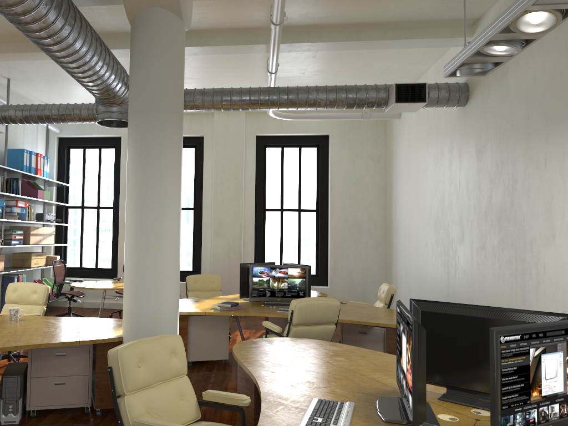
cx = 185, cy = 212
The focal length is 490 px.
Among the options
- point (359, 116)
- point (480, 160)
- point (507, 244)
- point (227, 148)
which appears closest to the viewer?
point (507, 244)

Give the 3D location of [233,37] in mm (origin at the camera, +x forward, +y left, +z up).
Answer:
(6745, -651, 2407)

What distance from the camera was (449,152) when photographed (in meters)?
7.02

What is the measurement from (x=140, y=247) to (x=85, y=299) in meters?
7.33

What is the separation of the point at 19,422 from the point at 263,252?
24.7 ft

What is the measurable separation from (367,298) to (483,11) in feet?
20.1

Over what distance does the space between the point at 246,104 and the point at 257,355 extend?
4.00 m

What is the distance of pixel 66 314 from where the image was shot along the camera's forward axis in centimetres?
929

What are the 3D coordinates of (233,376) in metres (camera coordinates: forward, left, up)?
(5.86, -0.57, -1.95)

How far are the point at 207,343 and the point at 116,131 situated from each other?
253 inches

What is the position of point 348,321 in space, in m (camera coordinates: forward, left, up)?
(5.65, -1.87, -1.25)

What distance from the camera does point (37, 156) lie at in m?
9.78

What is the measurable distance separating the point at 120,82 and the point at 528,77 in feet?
14.3

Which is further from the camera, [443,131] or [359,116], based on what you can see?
[359,116]

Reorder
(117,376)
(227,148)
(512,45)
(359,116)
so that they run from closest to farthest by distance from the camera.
(117,376) < (512,45) < (359,116) < (227,148)

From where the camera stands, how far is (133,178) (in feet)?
14.5

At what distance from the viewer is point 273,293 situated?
676 centimetres

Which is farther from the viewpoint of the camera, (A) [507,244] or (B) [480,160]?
(B) [480,160]

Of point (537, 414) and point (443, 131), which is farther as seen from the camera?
point (443, 131)

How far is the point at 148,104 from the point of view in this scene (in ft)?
14.4

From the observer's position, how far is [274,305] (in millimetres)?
6661

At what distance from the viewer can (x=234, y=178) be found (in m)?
10.6

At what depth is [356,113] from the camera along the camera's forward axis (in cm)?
955
